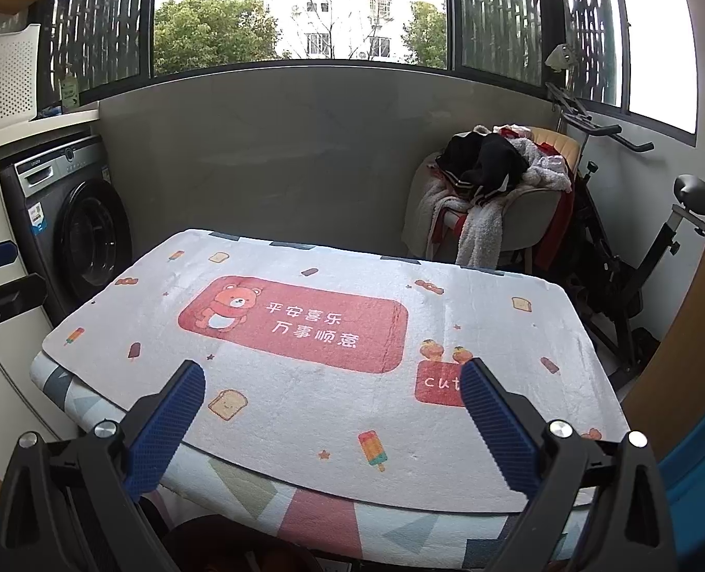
what depth is point [193, 128] at
Measure in cm. Reply in plain English.
I'd say 103 cm.
From where this photo was taken, how far away is point [216, 224]? Measure in cm. Reply in plain English.
Around 129 cm.
Would you say point [209, 347] lies more than 68 cm from where the camera is? True or false?
False.
Which one is closer to the lens, point [101, 82] or point [317, 298], in this image? Reply in plain English.
Looks like point [317, 298].
Tell which is farther away: point [256, 173] or point [566, 156]. Reply in plain English.
My answer is point [256, 173].
How far apart, point to point, are point [101, 82] and point [209, 347]? Measure in cm. Reply in plain English.
Roughly 148 cm.
How far do you reckon point [256, 173] is from point [193, 128]? Measure in cm. Reply in plain English.
I'd say 33 cm.
